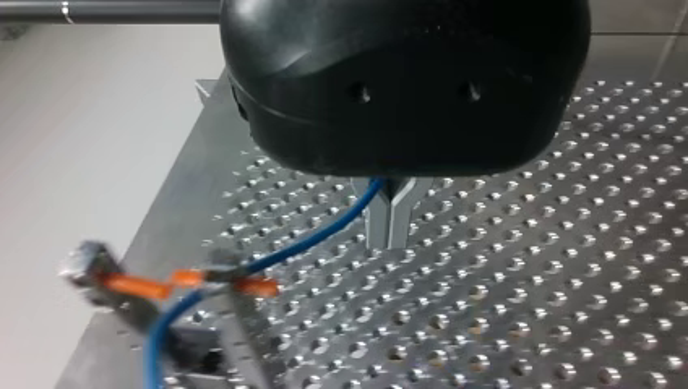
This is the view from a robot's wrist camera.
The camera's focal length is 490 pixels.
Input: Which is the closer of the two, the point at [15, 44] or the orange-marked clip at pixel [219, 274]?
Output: The orange-marked clip at pixel [219, 274] is the nearer one.
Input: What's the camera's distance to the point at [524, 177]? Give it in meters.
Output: Approximately 0.32 m.
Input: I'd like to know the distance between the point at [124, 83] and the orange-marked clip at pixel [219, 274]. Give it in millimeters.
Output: Looks like 1776 mm.
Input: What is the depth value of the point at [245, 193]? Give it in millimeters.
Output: Around 321 mm.
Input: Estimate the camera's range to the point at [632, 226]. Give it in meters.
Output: That's 0.29 m.
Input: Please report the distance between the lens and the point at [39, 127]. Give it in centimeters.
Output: I'd estimate 155 cm.
